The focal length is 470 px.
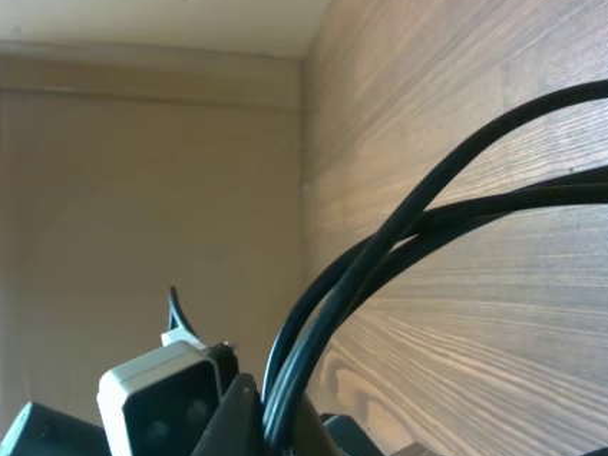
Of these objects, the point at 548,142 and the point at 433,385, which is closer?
the point at 548,142

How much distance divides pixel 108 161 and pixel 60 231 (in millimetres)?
164

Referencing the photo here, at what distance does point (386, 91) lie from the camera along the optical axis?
1.879 ft

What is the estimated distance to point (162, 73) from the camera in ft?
2.97

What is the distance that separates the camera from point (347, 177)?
70.2cm

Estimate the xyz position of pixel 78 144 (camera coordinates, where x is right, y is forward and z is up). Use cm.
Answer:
(-44.2, 87.6, 16.4)

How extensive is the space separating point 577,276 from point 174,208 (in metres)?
0.74

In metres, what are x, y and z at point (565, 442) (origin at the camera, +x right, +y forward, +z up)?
(0.166, 0.308, -0.137)

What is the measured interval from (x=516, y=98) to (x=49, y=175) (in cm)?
82.8

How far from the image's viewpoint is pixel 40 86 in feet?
2.83

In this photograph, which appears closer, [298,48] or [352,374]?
[352,374]

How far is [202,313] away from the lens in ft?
2.96

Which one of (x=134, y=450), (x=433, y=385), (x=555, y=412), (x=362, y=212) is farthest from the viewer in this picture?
(x=362, y=212)

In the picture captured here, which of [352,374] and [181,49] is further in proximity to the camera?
[181,49]

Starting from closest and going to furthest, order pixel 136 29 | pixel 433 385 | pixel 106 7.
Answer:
1. pixel 433 385
2. pixel 106 7
3. pixel 136 29

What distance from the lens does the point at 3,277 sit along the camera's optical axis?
845mm

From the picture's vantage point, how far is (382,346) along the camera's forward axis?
1.918 feet

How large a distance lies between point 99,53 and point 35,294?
0.49 m

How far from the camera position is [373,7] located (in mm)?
607

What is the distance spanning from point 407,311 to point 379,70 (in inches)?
11.77

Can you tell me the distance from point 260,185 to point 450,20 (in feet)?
1.83

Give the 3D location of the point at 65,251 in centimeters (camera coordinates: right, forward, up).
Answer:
(-46.2, 86.5, -4.6)

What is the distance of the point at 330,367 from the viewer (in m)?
0.79
